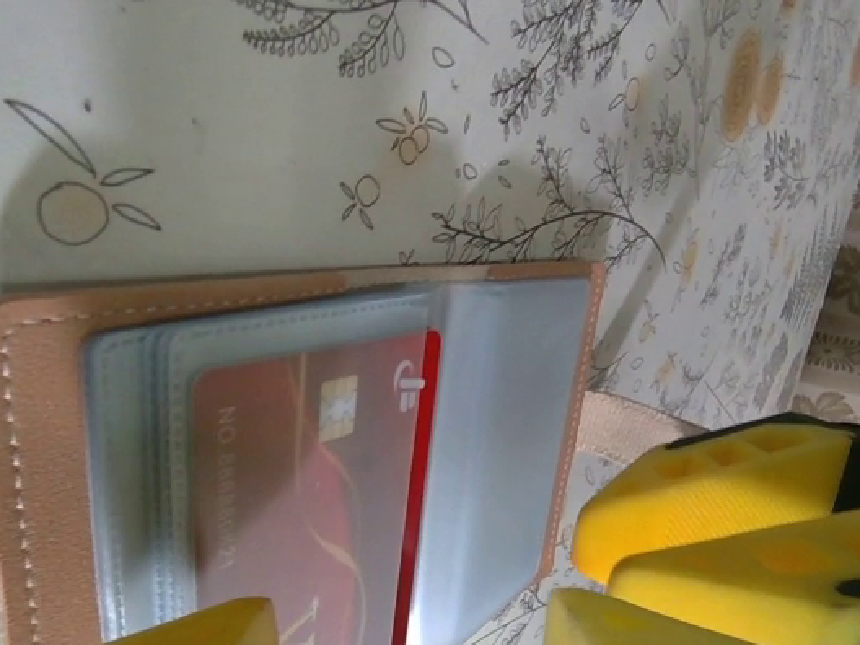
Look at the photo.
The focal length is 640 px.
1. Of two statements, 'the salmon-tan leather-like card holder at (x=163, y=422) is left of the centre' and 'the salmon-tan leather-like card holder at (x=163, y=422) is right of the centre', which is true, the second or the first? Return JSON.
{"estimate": "the first"}
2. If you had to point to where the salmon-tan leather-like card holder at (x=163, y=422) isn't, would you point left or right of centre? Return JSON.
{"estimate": "right"}
